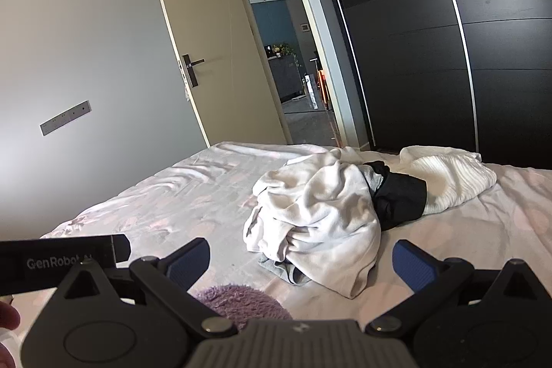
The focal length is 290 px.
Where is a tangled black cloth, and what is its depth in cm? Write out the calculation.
Location: (400, 200)
Endpoints: (371, 198), (424, 180)
Size in pixels = sqrt((424 - 371)^2 + (198 - 180)^2) = 56 px
Real size: about 9.7 cm
Depth = focal length * real size / size in pixels = 290 * 9.7 / 56 = 50.2 cm
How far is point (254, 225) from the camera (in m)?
0.555
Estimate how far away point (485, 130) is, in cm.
131.3
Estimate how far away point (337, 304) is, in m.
0.360
